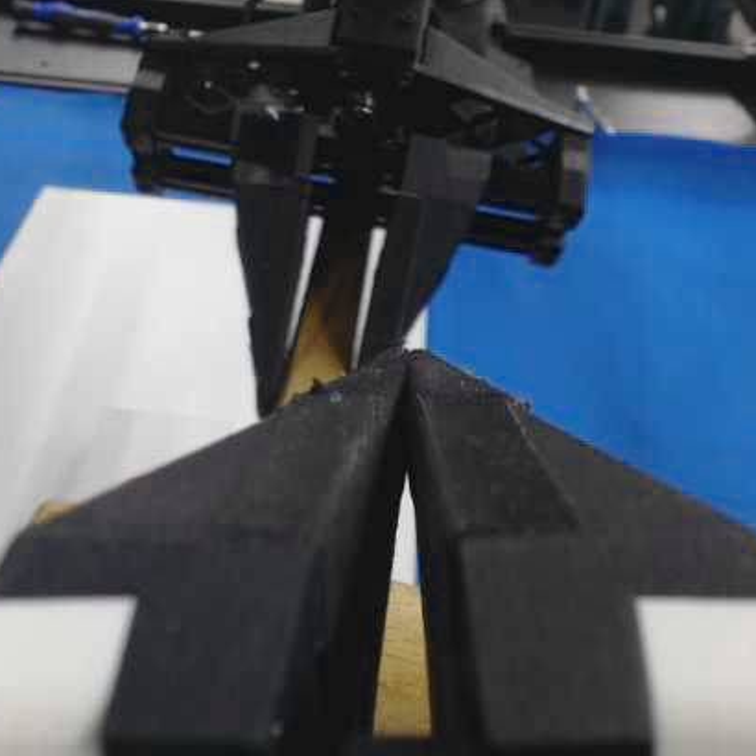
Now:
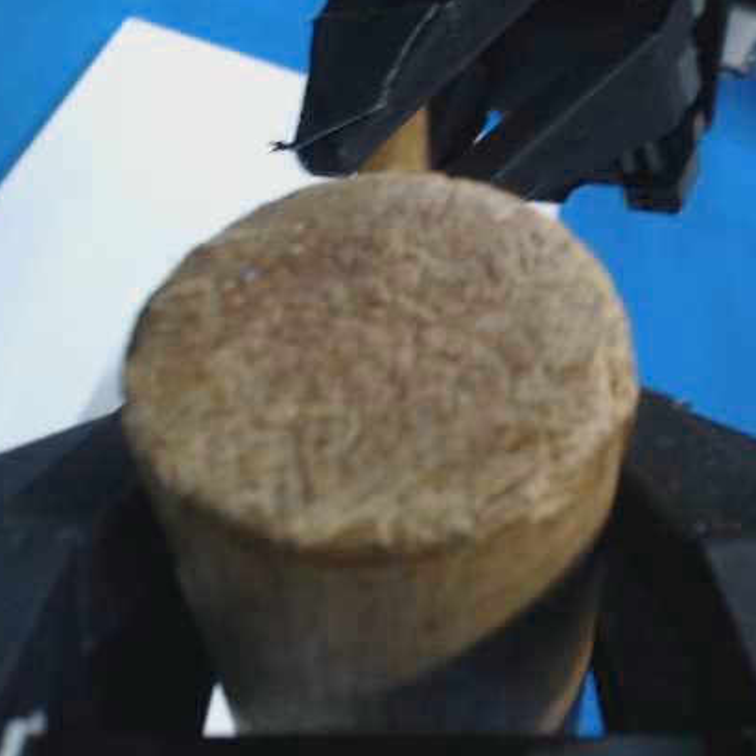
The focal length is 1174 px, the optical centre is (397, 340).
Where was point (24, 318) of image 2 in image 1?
out of view
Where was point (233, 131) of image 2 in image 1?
[145, 257]
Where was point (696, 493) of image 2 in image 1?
on the gripper
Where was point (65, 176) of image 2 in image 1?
[10, 316]
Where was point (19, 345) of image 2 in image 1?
out of view
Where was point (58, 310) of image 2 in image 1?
[21, 416]
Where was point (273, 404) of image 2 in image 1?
moved
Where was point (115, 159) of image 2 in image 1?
[50, 296]
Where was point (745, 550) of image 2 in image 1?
on the gripper
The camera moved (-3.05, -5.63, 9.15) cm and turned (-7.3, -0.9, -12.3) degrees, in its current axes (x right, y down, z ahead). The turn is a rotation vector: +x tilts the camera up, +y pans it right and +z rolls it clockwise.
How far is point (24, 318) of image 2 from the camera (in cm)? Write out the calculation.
In image 1: out of view, so can't triangulate
Depth by eye ≈ 42.4 cm
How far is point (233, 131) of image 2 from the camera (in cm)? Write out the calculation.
In image 1: (145, 257)
Lens distortion: small
With the camera's turn undone = (145, 257) rotated by (7.3, 0.9, 12.3) degrees = (199, 55)
Disparity in y = 55 − 131 = -76 px
Pixels from centre = 55 − 340 = -285 px
Depth = (focal length × move down − pixels from centre × move ahead) / disparity = (1174 × (-5.63) − (-285) × 9.15) / (-76) = (-6609.62 − (-2607.75)) / (-76) = -4001.87 / (-76) = 52.7 cm
